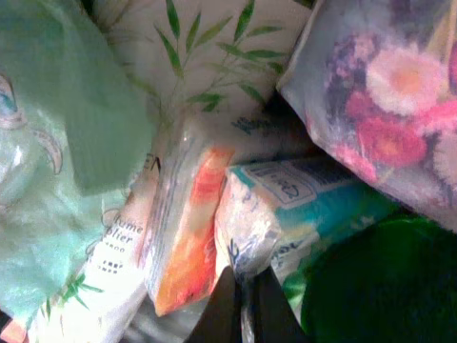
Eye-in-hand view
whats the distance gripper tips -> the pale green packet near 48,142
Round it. about 0.07 m
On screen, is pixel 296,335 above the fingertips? no
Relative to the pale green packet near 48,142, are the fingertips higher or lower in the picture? lower
